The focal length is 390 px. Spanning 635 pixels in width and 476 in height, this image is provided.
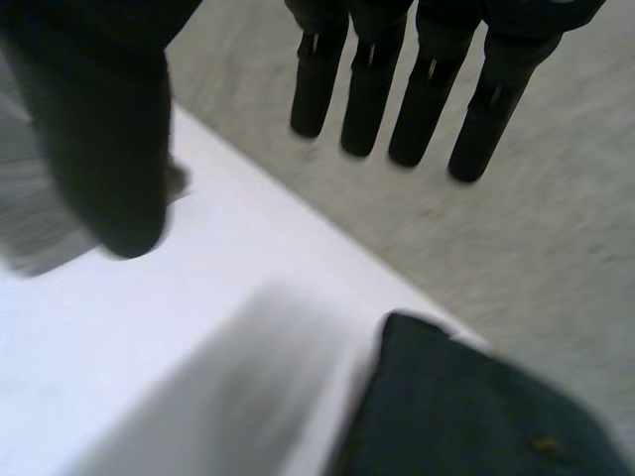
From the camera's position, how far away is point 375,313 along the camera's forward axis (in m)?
0.509

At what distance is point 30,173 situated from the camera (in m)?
0.341
